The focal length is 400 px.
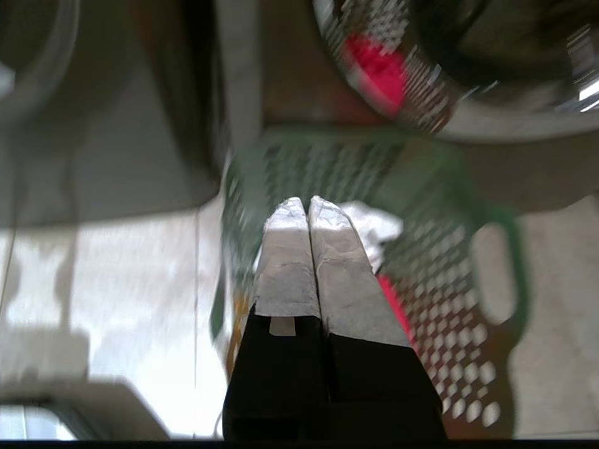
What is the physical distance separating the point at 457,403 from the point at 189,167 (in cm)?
48.3

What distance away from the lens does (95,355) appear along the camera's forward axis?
652 mm

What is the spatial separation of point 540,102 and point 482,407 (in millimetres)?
357

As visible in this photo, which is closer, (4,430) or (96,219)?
(4,430)

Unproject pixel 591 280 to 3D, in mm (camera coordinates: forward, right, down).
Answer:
(808, 561, 109)

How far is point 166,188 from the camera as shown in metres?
0.655

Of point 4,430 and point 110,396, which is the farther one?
point 110,396

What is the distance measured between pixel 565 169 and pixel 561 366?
348 mm

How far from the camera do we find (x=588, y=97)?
19.26 inches

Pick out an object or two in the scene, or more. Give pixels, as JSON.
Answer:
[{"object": "basket", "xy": [435, 249]}]

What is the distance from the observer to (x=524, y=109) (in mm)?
495

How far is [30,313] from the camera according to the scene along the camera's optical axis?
66.6 cm

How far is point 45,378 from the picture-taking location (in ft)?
2.069

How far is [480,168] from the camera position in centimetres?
60.6

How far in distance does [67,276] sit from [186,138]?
0.363 meters

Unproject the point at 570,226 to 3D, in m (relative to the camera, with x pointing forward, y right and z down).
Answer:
(0.852, 0.549, 0.003)

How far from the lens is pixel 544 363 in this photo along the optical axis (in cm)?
73.7
